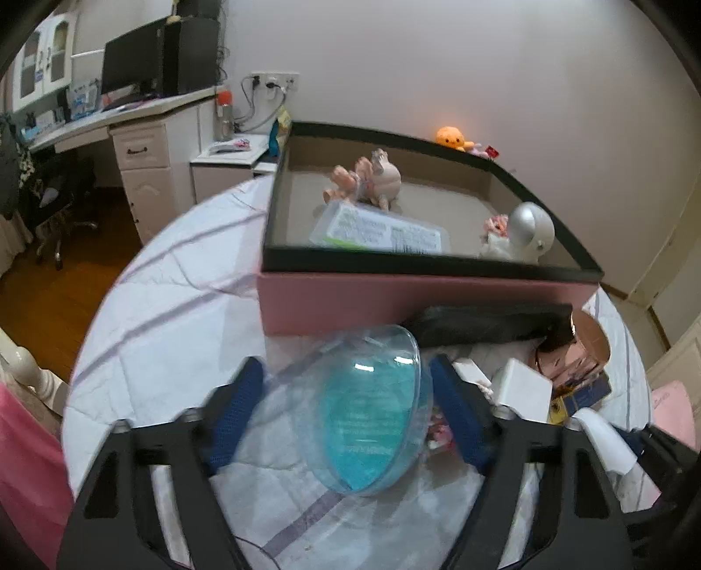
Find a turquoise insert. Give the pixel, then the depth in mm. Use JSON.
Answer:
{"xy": [368, 413], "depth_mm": 99}

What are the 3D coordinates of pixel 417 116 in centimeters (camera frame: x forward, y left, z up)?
(107.2, -35.5, 82.2)

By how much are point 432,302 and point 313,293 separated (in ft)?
0.203

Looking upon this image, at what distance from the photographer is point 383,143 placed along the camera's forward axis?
11.27 inches

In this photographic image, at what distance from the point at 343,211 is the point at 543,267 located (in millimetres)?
135

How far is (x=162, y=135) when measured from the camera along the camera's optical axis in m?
0.690

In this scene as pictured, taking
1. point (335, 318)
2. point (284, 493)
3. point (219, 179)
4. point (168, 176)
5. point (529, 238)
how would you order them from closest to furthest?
1. point (284, 493)
2. point (335, 318)
3. point (529, 238)
4. point (168, 176)
5. point (219, 179)

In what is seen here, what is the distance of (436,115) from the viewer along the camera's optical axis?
1057mm

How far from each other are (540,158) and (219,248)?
1.660 metres

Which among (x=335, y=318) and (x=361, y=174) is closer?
(x=335, y=318)

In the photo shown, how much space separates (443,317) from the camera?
4.83 inches

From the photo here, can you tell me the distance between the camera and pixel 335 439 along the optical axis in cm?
9.8

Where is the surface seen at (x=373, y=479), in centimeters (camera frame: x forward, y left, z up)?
(8.3, -1.1, -7.3)

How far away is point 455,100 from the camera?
98.2 centimetres

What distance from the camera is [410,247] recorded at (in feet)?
0.519

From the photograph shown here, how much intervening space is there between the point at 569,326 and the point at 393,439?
0.437ft

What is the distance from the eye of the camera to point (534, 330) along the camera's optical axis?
0.504 ft

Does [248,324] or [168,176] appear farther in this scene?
[168,176]
